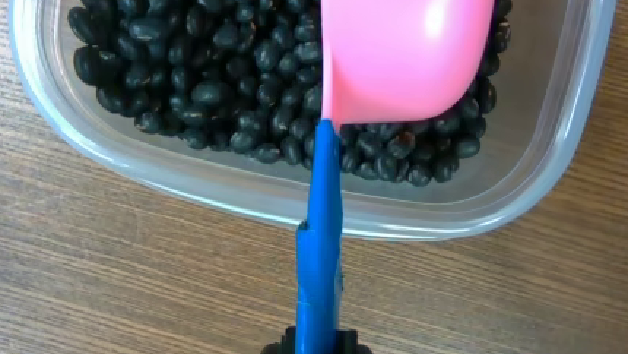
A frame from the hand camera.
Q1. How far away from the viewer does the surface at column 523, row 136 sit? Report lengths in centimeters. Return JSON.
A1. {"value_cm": 20.8}

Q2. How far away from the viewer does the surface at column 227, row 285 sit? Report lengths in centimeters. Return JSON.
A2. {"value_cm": 20.7}

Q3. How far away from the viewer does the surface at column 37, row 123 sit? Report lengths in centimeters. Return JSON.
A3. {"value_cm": 19.7}

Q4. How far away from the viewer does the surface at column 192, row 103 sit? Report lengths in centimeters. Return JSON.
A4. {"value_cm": 15.2}

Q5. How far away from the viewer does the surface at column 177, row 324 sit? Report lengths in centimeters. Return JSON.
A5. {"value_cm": 20.7}

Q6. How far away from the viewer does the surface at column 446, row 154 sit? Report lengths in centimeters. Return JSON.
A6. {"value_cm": 17.0}

